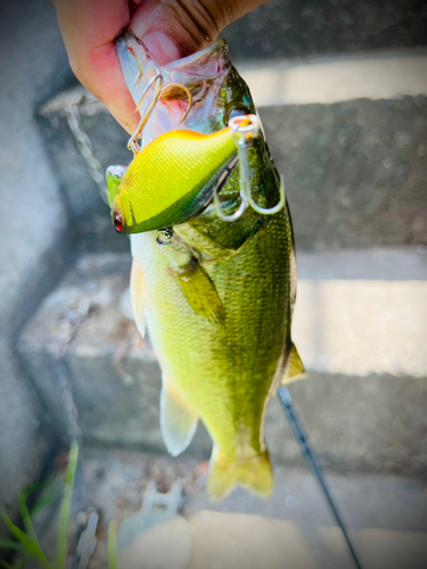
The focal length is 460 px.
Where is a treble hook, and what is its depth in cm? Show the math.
Pixel: (243, 146)
Edges: (240, 216), (244, 116)
Apparent size = √((244 - 240)² + (216 - 116)²) = 100 px
True size ≈ 2.7 cm
Distance from the camera = focal length · true size / apparent size = 460 · 2.7 / 100 = 12.4 cm
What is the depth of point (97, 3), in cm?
17.7
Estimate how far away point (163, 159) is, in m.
0.14
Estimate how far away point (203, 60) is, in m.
0.17
